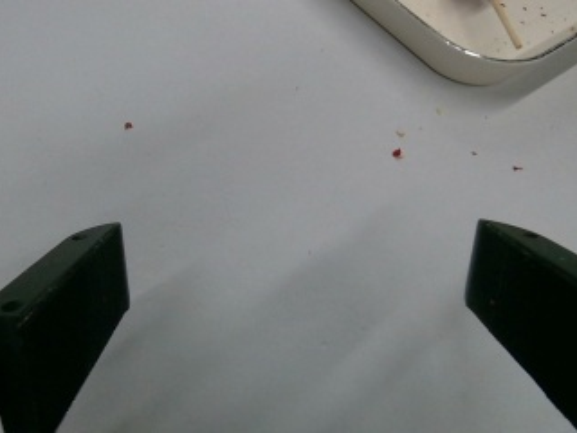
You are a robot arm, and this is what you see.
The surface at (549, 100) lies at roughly 17.7 cm from the camera.
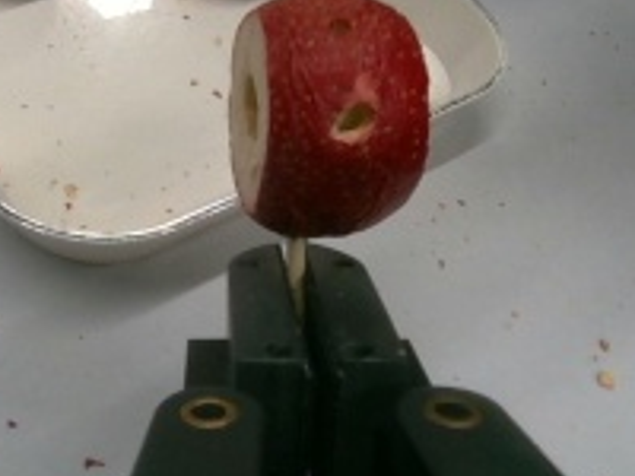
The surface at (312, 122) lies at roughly 6.9 cm from the camera.
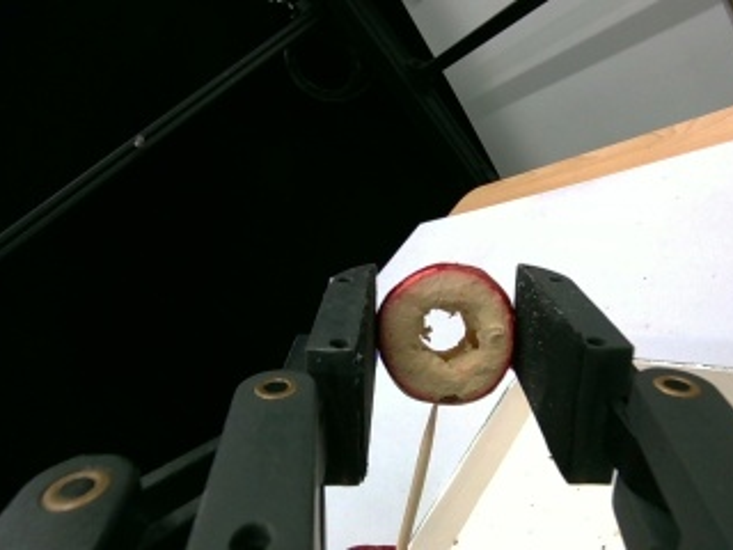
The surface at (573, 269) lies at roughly 34.4 cm from the camera.
